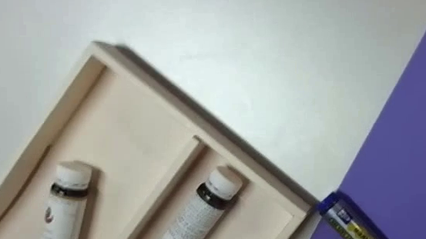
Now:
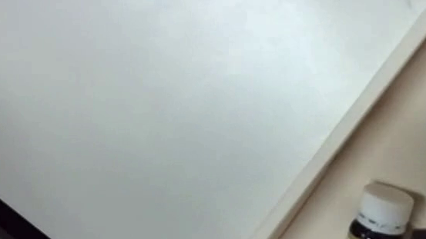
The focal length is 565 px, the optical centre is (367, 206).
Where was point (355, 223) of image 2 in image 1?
[54, 183]
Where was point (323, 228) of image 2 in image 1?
[49, 190]
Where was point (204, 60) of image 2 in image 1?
out of view
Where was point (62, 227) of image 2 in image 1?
out of view
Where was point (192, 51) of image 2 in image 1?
out of view
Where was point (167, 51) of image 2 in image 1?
out of view
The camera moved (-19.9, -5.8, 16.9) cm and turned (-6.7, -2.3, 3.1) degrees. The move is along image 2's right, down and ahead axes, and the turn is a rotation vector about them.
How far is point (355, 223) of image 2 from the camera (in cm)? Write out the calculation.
In image 1: (54, 183)
Lens distortion: small
Without the rotation = (54, 183) rotated by (6.7, 2.3, -3.1) degrees = (78, 134)
Parallax in x = 78 - 355 = -277 px
Pixels from centre = 78 - 367 = -289 px
Depth = (focal length * move right - pixels from centre * move ahead) / parallax = (565 * (-19.9) - (-289) * 16.9) / (-277) = (-11243.5 - (-4884.1)) / (-277) = -6359.4 / (-277) = 23.0 cm
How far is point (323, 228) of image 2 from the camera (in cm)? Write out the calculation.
In image 1: (49, 190)
Lens distortion: small
Without the rotation = (49, 190) rotated by (6.7, 2.3, -3.1) degrees = (74, 141)
Parallax in x = 74 - 323 = -249 px
Pixels from centre = 74 - 367 = -293 px
Depth = (focal length * move right - pixels from centre * move ahead) / parallax = (565 * (-19.9) - (-293) * 16.9) / (-249) = (-11243.5 - (-4951.7)) / (-249) = -6291.8 / (-249) = 25.3 cm
